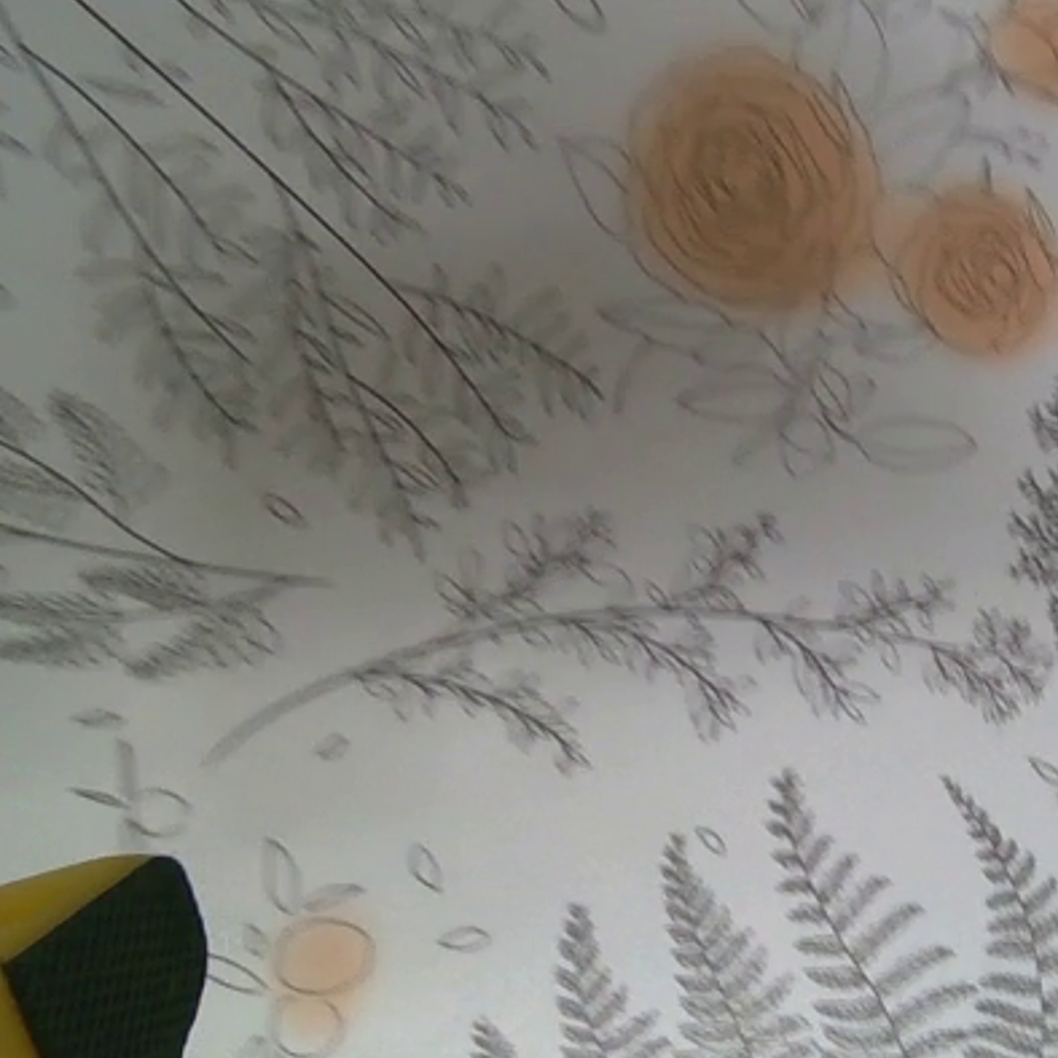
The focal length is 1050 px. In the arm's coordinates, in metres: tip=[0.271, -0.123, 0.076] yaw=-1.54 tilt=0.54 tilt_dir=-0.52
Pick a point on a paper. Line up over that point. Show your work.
Paper: at (704, 447)
Spot straight below the gripper: (574, 750)
Offset right in the image ≈ 0.020 m
Offset up in the image ≈ 0.045 m
Image right, in the arm's axes = (cos(yaw), sin(yaw)) = (cos(-1.54), sin(-1.54)) = (0.031, -1.000)
Image up, in the arm's axes = (-sin(yaw), cos(yaw)) = (1.000, 0.031)
Move = offset right × image right + offset up × image up = 0.020 × (0.031, -1.000) + 0.045 × (1.000, 0.031) = (0.046, -0.019) m
New position = tip + move = (0.271, -0.123) + (0.046, -0.019) = (0.317, -0.142) m
Distance to move = √(0.046² + (-0.019)²) = 0.050 m
Already lined up (within 0.02 m)? 0.050 ≥ 0.02, so no
